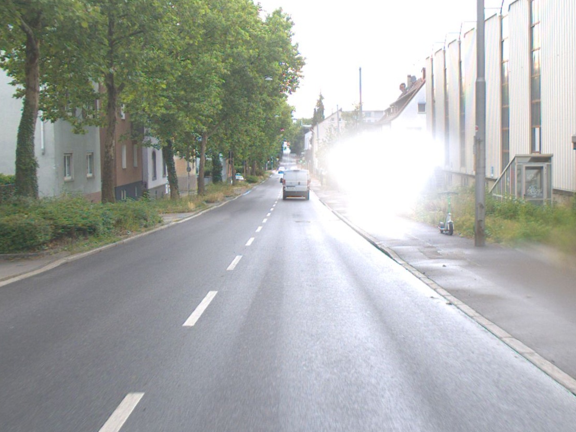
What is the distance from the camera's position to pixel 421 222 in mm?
29202

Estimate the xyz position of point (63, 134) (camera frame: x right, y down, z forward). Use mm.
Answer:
(-11162, -3874, 42119)

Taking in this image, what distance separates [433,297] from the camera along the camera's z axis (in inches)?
453

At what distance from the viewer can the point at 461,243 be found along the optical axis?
19.4 meters

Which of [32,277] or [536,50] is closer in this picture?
[32,277]

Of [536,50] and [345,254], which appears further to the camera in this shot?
[536,50]

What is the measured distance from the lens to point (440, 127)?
66.3m

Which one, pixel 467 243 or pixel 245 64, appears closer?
pixel 467 243

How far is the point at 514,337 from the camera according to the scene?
8.43m

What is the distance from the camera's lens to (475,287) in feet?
40.6

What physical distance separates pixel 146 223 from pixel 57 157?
14726mm

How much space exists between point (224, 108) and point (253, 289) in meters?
45.5

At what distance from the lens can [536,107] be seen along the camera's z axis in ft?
132

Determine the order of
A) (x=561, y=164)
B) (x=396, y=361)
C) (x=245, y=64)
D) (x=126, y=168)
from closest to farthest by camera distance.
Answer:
(x=396, y=361)
(x=561, y=164)
(x=245, y=64)
(x=126, y=168)

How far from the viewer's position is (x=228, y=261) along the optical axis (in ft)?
55.8

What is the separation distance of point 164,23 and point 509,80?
2288 cm

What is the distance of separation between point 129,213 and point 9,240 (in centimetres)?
889

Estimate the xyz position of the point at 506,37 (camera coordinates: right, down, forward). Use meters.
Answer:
(12.02, -9.35, 45.56)

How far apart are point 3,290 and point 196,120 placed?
35604mm

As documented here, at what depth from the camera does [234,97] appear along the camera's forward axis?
61.8 meters

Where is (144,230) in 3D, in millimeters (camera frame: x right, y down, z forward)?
(-4419, 416, 26114)

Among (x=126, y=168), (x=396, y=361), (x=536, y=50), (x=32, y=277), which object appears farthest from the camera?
(x=126, y=168)

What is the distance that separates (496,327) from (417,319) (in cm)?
100
